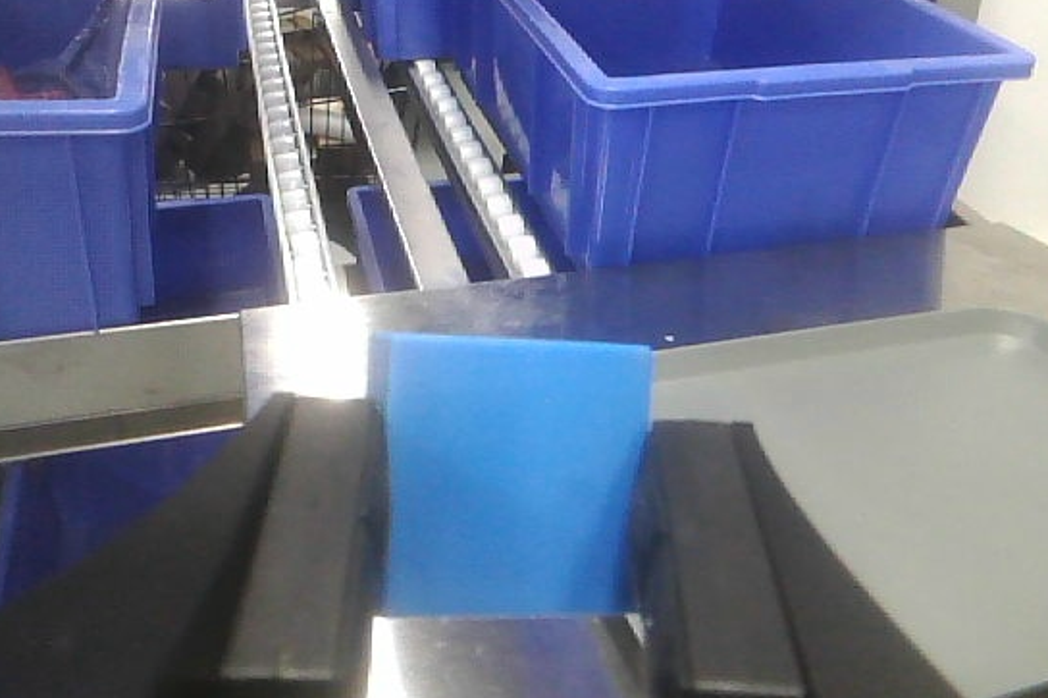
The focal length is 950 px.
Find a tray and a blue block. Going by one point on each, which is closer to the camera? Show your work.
Tray: at (919, 488), depth ≈ 46.9 cm
Blue block: at (511, 471), depth ≈ 11.7 cm
Depths: 11.7 < 46.9
Closer: blue block
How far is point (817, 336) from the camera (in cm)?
57.3
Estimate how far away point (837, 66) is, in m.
0.656
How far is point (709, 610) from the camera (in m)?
0.085
